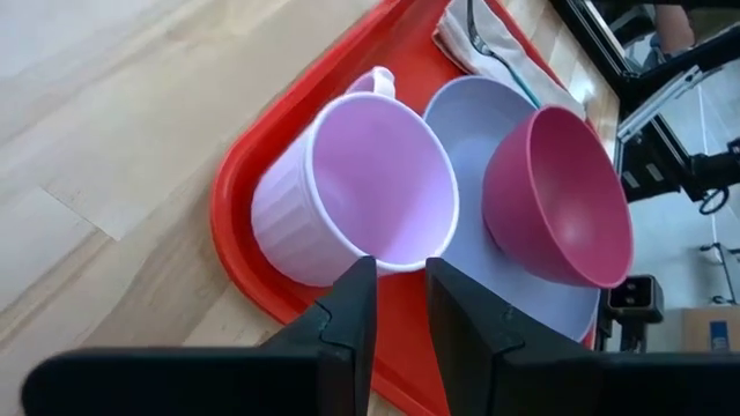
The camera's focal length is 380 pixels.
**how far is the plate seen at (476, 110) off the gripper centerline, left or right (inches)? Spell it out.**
Four inches right.

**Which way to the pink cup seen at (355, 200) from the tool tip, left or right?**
Left.

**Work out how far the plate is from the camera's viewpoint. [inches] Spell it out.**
Fourteen inches.

